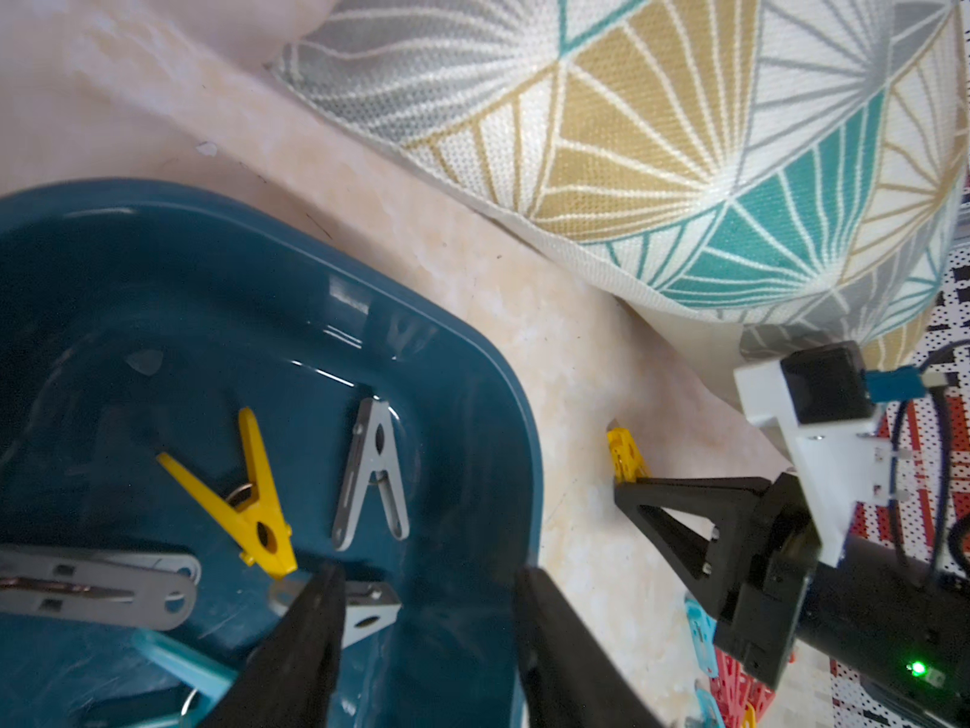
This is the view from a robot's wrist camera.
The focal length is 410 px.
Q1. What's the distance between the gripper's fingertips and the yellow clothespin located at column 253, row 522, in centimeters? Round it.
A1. about 7 cm

